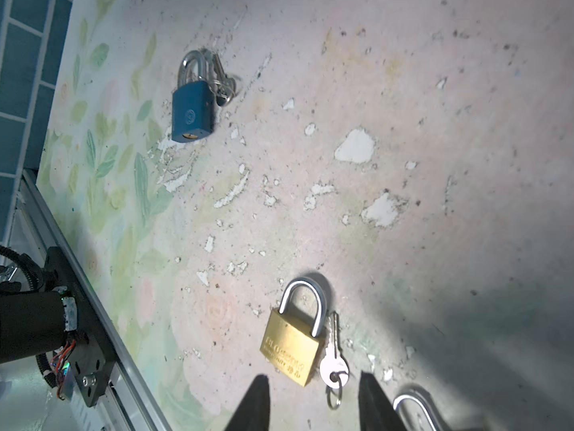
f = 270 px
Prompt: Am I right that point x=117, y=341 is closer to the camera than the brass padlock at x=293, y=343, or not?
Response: No.

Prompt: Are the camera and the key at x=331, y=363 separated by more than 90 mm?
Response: Yes.

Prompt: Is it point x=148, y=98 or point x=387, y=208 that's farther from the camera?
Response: Point x=148, y=98.

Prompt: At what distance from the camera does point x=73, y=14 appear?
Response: Around 405 mm.

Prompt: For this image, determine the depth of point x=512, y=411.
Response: Around 95 mm.

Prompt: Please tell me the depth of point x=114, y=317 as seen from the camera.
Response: Around 291 mm.

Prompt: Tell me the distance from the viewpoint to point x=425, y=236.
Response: Around 120 mm.

